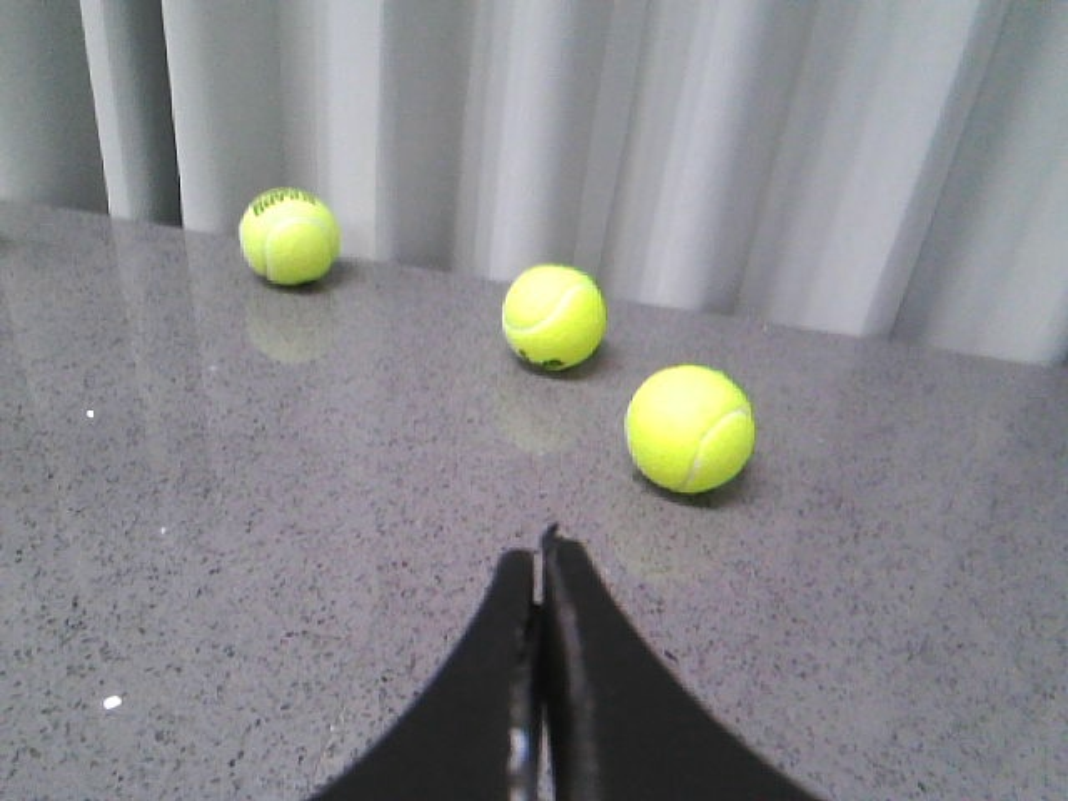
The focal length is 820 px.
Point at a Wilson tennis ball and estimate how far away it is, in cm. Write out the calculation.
Position in the image: (554, 316)
Edges: (503, 317), (606, 317)
Size in the image = 606 - 503 = 103 px
Actual size: about 6.7 cm
Depth = focal length * actual size / size in the image = 820 * 6.7 / 103 = 53.3 cm
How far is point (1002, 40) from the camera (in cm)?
57.5
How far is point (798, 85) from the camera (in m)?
0.601
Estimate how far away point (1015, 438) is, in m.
0.537
